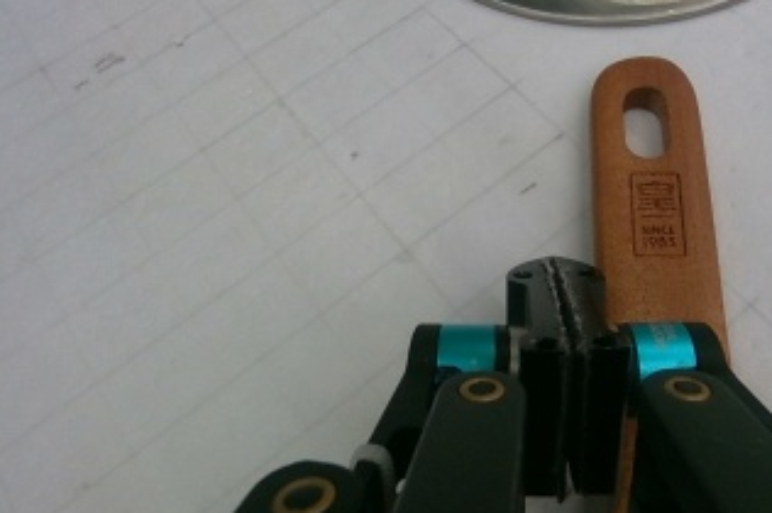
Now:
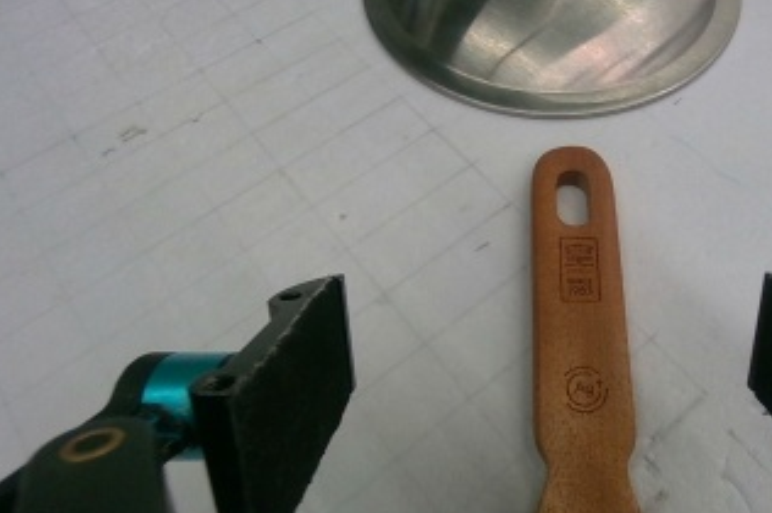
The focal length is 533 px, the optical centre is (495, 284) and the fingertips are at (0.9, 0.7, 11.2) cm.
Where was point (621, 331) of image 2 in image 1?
[715, 294]
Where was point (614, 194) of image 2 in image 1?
[699, 116]
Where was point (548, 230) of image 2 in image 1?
[615, 165]
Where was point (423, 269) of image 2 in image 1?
[455, 218]
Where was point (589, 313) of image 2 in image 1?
[672, 272]
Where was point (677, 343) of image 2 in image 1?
out of view
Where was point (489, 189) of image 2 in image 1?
[536, 116]
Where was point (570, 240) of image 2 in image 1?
[643, 177]
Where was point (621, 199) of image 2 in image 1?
[708, 123]
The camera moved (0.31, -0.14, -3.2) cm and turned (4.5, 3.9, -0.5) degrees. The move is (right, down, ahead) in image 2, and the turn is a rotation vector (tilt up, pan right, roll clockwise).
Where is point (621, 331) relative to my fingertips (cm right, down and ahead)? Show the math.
Match in image 1: (715, 294)
Lens distortion: small
Corrected for the turn = (715, 294) rotated by (-4.5, -3.9, 0.5) degrees = (674, 337)
Parallax in x = 674 - 621 = 53 px
Pixels from centre = 674 - 495 = 179 px
Depth = (focal length * move right - pixels from centre * move ahead) / parallax = (533 * 0.31 - 179 * (-3.2)) / 53 = (165.23 - (-572.8)) / 53 = 738.03 / 53 = 13.9 cm
Right of the camera = (x - centre x) * depth / focal length = (621 - 495) * 13.9 / 533 = 3.3 cm
Down from the camera = (y - centre y) * depth / focal length = (331 - 284) * 13.9 / 533 = 1.2 cm
Offset = (right, down, depth) - fingertips = (3.3, 1.2, 13.9) - (0.9, 0.7, 11.2) = (2.4, 0.5, 2.7) cm
Is that point where the fingertips would close? no
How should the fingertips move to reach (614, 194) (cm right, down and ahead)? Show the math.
Match in image 1: (699, 116)
Lens distortion: small
Corrected for the turn = (699, 116) rotated by (-4.5, -3.9, 0.5) degrees = (656, 166)
Parallax in x = 656 - 614 = 42 px
Pixels from centre = 656 - 495 = 161 px
Depth = (focal length * move right - pixels from centre * move ahead) / parallax = (533 * 0.31 - 161 * (-3.2)) / 42 = (165.23 - (-515.2)) / 42 = 680.43 / 42 = 16.2 cm
Right of the camera = (x - centre x) * depth / focal length = (614 - 495) * 16.2 / 533 = 3.6 cm
Down from the camera = (y - centre y) * depth / focal length = (194 - 284) * 16.2 / 533 = -2.7 cm
Offset = (right, down, depth) - fingertips = (3.6, -2.7, 16.2) - (0.9, 0.7, 11.2) = (2.7, -3.4, 5.0) cm
Is that point where the fingertips would close? no
